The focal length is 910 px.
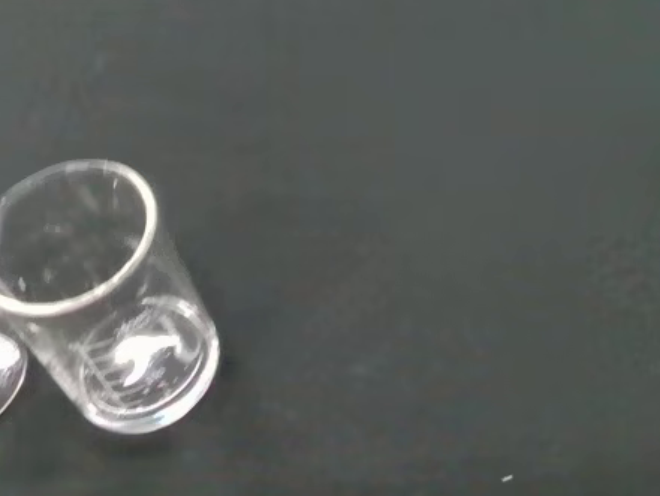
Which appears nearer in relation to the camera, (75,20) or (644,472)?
(644,472)

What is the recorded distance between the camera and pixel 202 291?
0.413 metres

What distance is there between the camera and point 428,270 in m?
0.402

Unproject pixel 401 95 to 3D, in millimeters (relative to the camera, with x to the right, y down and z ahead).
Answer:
(37, -80, 473)

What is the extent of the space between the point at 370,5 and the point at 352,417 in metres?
0.260

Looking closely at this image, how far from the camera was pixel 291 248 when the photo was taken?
42.1 centimetres

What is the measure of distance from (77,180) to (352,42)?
0.710 ft

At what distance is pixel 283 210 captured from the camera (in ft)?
1.431

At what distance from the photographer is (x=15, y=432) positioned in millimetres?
384

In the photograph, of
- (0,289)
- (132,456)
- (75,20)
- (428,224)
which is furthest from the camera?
(75,20)

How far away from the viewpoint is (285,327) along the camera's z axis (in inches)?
15.53

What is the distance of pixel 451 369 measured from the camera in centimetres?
37.1

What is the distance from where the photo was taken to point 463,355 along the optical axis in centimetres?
37.4

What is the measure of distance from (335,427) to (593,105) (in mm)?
206

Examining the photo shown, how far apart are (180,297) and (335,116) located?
16.3 centimetres

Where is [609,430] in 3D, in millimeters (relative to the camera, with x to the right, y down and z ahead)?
(103, 67, 346)

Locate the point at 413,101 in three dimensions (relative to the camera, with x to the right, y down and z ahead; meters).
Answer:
(0.043, -0.076, 0.469)

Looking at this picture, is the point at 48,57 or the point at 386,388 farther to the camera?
the point at 48,57

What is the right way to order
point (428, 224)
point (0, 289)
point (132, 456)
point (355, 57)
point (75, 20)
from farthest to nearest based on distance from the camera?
point (75, 20), point (355, 57), point (428, 224), point (132, 456), point (0, 289)

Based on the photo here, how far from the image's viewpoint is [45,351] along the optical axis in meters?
0.326

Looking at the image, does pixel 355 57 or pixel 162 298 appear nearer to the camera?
pixel 162 298

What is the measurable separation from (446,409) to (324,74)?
0.211 meters

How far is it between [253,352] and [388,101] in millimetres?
159
